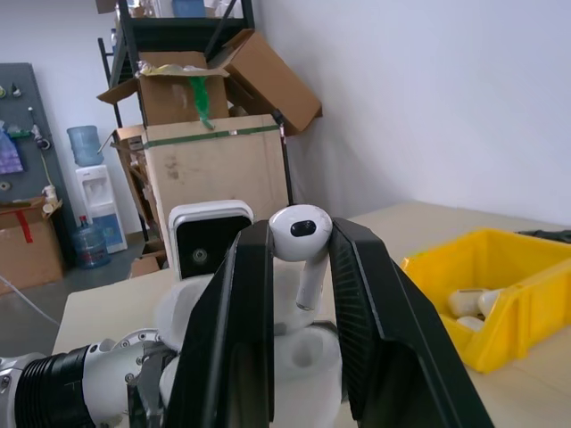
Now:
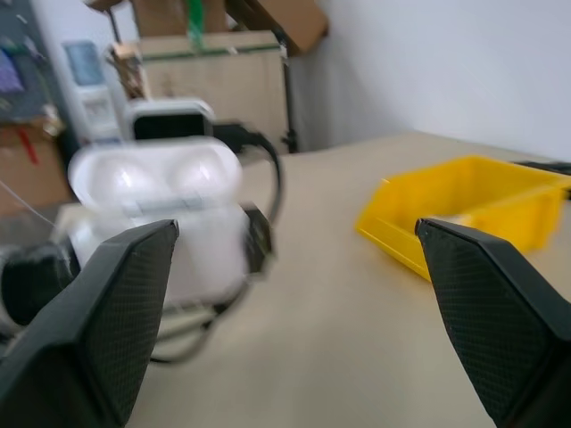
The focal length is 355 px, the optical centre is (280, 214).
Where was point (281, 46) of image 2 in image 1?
[280, 128]
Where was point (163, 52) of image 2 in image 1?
[168, 136]
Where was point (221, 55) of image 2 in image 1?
[223, 137]
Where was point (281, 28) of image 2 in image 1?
[279, 111]
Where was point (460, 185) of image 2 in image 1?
[478, 258]
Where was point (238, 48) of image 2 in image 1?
[240, 131]
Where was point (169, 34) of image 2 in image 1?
[174, 120]
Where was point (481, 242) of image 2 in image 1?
on the gripper
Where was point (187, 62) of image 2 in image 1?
[191, 145]
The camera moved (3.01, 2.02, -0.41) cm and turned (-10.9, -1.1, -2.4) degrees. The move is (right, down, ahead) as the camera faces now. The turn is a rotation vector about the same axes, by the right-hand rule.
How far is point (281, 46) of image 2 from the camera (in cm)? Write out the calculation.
Same point in image 1: (280, 128)
Lens distortion: small
Without the rotation = (280, 128) rotated by (10.9, 1.1, 2.4) degrees = (292, 52)
Disparity in x = 292 - 281 = 11 px
Pixels from centre = 292 - 280 = 12 px
Depth = (focal length × move right - pixels from centre × move ahead) / disparity = (355 × 3.01 - 12 × (-0.41)) / 11 = (1068.55 - (-4.92)) / 11 = 1073.47 / 11 = 97.6 cm
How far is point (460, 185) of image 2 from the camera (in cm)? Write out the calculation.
Same point in image 1: (478, 258)
Lens distortion: small
Without the rotation = (478, 258) rotated by (10.9, 1.1, 2.4) degrees = (485, 199)
Disparity in x = 485 - 460 = 25 px
Pixels from centre = 485 - 280 = 205 px
Depth = (focal length × move right - pixels from centre × move ahead) / disparity = (355 × 3.01 - 205 × (-0.41)) / 25 = (1068.55 - (-84.05)) / 25 = 1152.6 / 25 = 46.1 cm
